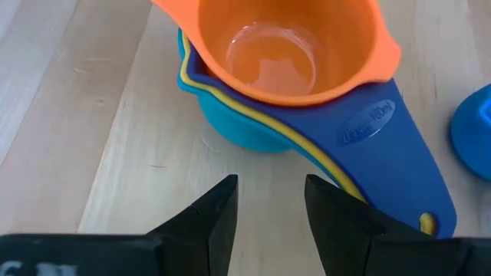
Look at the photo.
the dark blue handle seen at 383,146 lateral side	right
